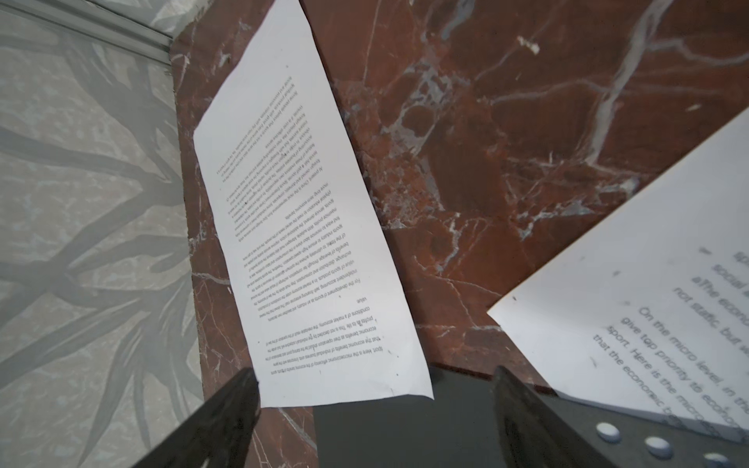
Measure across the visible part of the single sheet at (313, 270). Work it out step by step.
Actual size: about 30.1 cm
Edge pixels: (253, 37), (348, 402)
Size in pixels = sqrt((348 - 253)^2 + (402 - 37)^2) = 377 px
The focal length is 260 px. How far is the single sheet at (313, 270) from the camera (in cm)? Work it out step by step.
Distance from the camera = focal length * actual size / size in pixels = 260 * 30.1 / 377 = 20.8 cm
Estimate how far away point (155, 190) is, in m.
0.388
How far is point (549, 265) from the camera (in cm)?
12.0
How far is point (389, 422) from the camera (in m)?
0.179
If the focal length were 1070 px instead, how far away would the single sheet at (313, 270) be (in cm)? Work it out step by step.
Distance from the camera = focal length * actual size / size in pixels = 1070 * 30.1 / 377 = 85.4 cm
